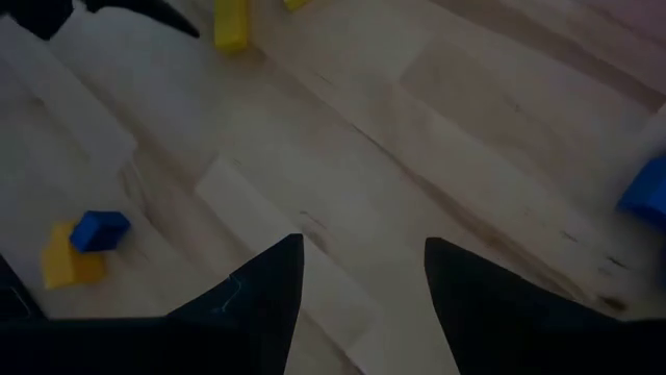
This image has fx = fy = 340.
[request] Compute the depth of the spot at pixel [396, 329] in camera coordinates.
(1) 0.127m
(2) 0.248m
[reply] (2) 0.248m
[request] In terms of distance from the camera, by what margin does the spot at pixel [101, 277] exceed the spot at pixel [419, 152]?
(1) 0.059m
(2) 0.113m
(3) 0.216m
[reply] (1) 0.059m
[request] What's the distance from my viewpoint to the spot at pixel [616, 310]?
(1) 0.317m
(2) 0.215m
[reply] (2) 0.215m
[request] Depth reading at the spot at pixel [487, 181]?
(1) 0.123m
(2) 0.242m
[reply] (2) 0.242m
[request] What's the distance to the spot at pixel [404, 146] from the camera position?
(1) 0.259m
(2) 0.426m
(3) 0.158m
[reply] (1) 0.259m
